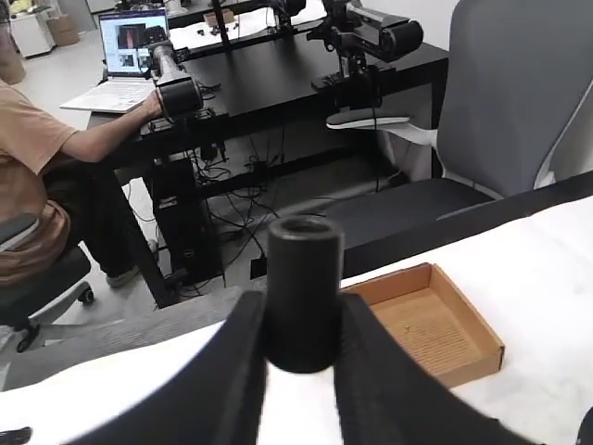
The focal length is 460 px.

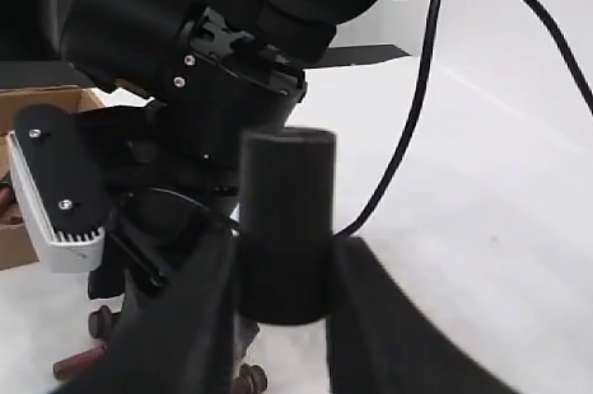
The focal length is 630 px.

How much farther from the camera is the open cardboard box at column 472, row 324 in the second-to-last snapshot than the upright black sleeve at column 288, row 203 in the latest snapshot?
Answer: 43.2 cm
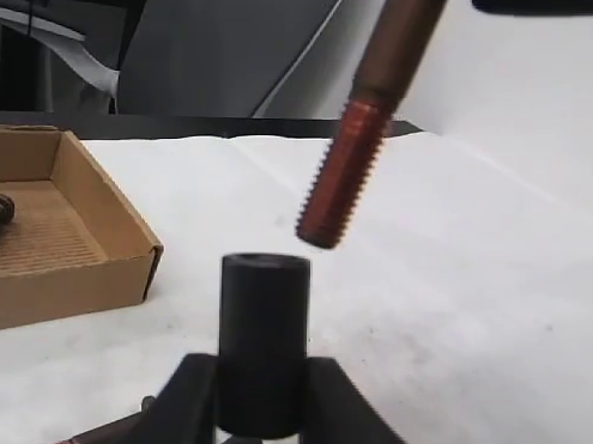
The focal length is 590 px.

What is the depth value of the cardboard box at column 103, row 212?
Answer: about 38.2 cm
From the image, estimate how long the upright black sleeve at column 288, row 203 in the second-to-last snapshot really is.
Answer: about 3.5 cm
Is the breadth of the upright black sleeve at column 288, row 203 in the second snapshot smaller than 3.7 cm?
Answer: yes
